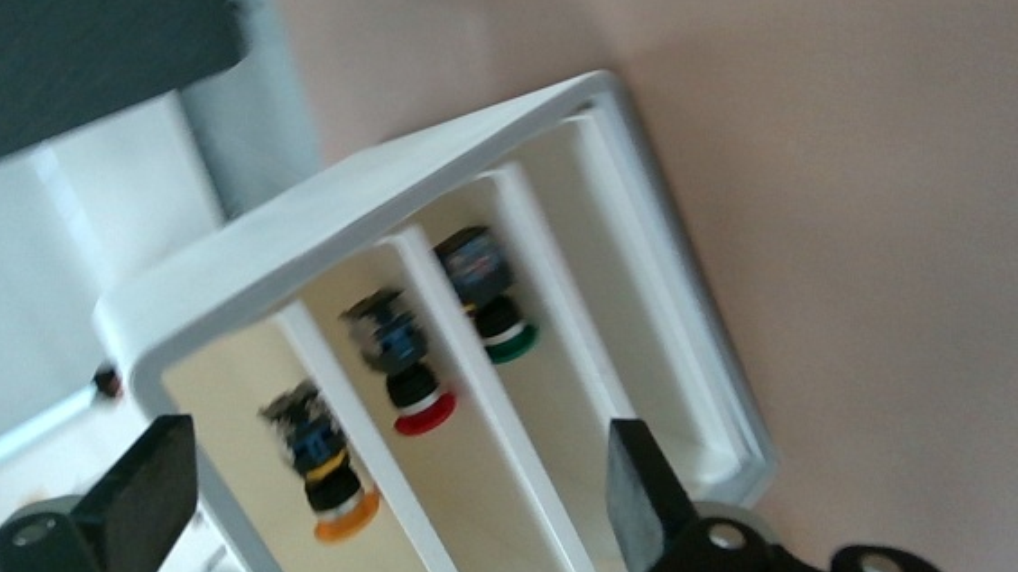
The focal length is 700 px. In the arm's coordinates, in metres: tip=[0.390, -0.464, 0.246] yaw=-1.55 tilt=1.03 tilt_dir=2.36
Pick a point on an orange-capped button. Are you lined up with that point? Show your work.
Orange-capped button: pixel (338, 475)
Where the gripper would land, going straight down: (892, 73)
Offset right in the image ≈ -0.102 m
Offset up in the image ≈ -0.194 m
Image right, in the arm's axes = (cos(yaw), sin(yaw)) = (cos(-1.55), sin(-1.55)) = (0.021, -1.000)
Image up, in the arm's axes = (-sin(yaw), cos(yaw)) = (1.000, 0.021)
Move = offset right × image right + offset up × image up = -0.102 × (0.021, -1.000) + (-0.194) × (1.000, 0.021) = (-0.196, 0.098) m
Target = tip + move = (0.390, -0.464) + (-0.196, 0.098) = (0.194, -0.366) m
Length of the move = √((-0.196)² + 0.098²) = 0.219 m
Lined up (within 0.02 m)? 0.219 ≥ 0.02, so no
